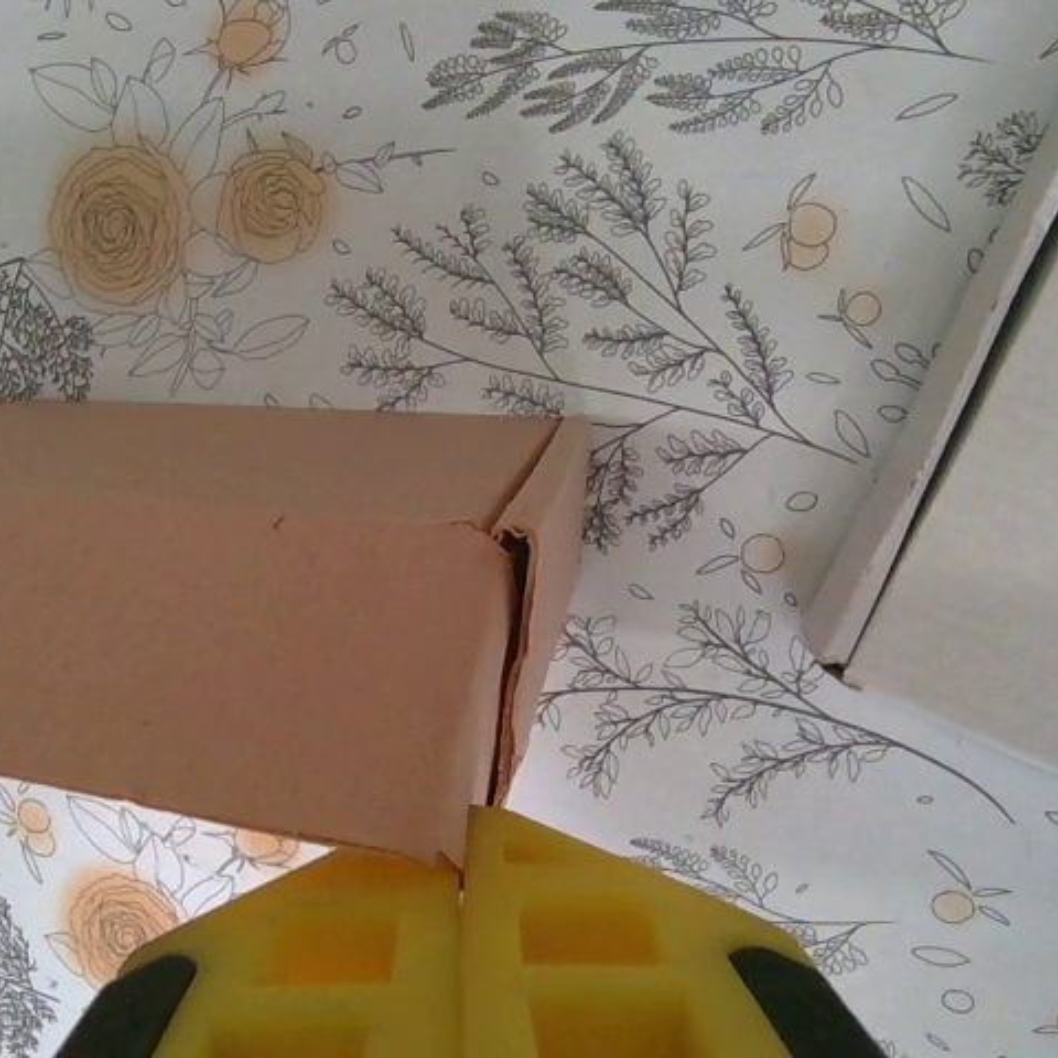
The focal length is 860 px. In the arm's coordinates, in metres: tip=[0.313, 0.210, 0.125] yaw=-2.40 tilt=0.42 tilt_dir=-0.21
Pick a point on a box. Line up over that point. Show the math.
Box: pixel (115, 598)
Where the gripper would land: (573, 631)
Error right in the image ≈ -0.037 m
Error up in the image ≈ 0.029 m
Image right, in the arm's axes = (cos(yaw), sin(yaw)) = (cos(-2.40), sin(-2.40)) = (-0.737, -0.675)
Image up, in the arm's axes = (-sin(yaw), cos(yaw)) = (0.675, -0.737)
Move = error right × image right + error up × image up = -0.037 × (-0.737, -0.675) + 0.029 × (0.675, -0.737) = (0.047, 0.004) m
New position = tip + move = (0.313, 0.210) + (0.047, 0.004) = (0.360, 0.214) m
Distance to move = √(0.047² + 0.004²) = 0.047 m
Lined up already (within 0.02 m)? 0.047 ≥ 0.02, so no
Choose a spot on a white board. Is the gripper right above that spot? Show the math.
White board: pixel (1017, 554)
Where the gripper would land: (573, 631)
Error right in the image ≈ 0.082 m
Error up in the image ≈ 0.024 m
Image right, in the arm's axes = (cos(yaw), sin(yaw)) = (cos(-2.40), sin(-2.40)) = (-0.737, -0.675)
Image up, in the arm's axes = (-sin(yaw), cos(yaw)) = (0.675, -0.737)
Move = error right × image right + error up × image up = 0.082 × (-0.737, -0.675) + 0.024 × (0.675, -0.737) = (-0.044, -0.073) m
New position = tip + move = (0.313, 0.210) + (-0.044, -0.073) = (0.269, 0.137) m
Distance to move = √((-0.044)² + (-0.073)²) = 0.085 m
Lined up (within 0.02 m)? 0.085 ≥ 0.02, so no
